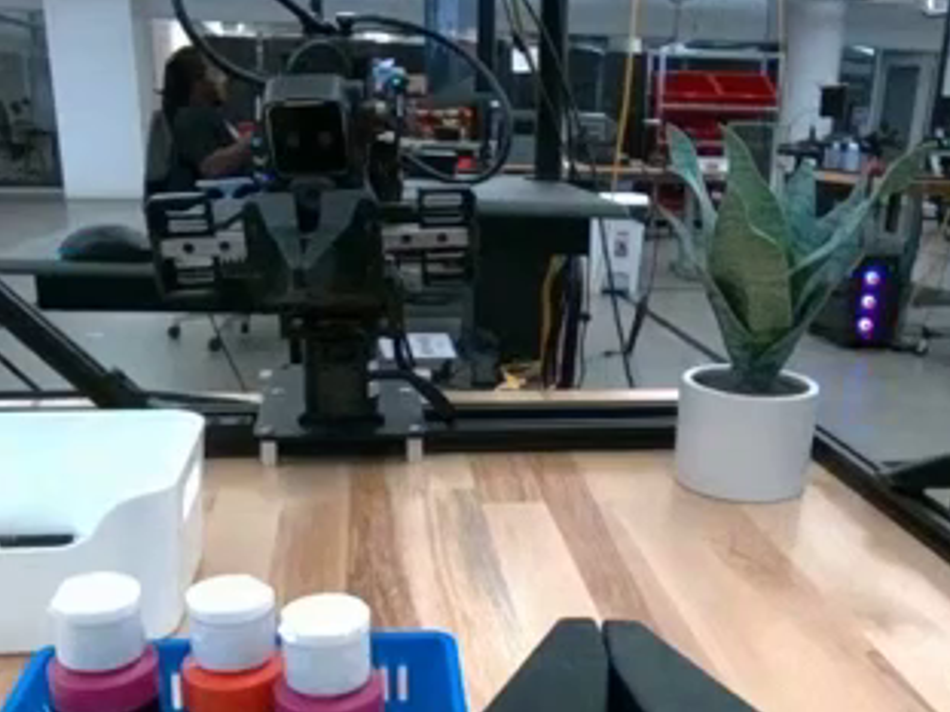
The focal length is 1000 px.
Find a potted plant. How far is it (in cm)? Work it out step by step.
Pixel: (768, 252)
Edges: (761, 499), (792, 171)
Size in pixels = √((792 - 761)² + (499 - 171)²) = 329 px
True size ≈ 21.8 cm
Distance from the camera = focal length × true size / size in pixels = 1000 × 21.8 / 329 = 66.3 cm
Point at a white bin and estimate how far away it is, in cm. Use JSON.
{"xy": [22, 472], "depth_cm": 56.3}
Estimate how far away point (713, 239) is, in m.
0.653
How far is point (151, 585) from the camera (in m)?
0.474
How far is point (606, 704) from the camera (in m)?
0.084
